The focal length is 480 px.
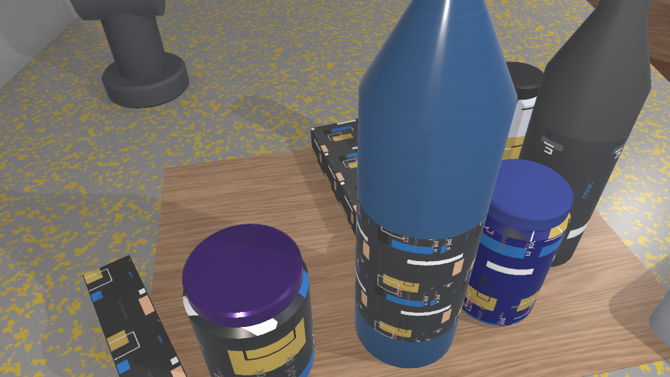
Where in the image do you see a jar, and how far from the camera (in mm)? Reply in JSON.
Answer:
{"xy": [250, 303], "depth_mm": 300}

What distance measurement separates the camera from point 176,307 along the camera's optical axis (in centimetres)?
44.0

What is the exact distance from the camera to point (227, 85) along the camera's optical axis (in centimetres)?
74.9

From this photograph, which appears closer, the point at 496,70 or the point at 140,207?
the point at 496,70

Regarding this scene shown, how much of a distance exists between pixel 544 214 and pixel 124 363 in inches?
12.57

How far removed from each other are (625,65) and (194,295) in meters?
0.333

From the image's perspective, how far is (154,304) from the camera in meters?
0.444

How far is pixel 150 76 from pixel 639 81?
609 mm

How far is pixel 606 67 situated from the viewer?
0.340 metres

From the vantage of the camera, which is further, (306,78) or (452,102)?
(306,78)

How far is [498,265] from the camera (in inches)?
14.47

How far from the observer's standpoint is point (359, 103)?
0.898 feet

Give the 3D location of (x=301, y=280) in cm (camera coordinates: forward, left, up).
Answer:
(32.4, 2.2, -6.2)

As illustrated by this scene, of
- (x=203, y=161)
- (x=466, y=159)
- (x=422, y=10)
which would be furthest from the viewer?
(x=203, y=161)

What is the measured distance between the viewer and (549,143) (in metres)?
0.389

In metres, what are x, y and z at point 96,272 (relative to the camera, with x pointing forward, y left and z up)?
(0.415, 0.206, -0.073)

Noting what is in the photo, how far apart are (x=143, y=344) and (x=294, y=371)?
0.116 metres

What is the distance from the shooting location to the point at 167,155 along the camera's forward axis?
617mm
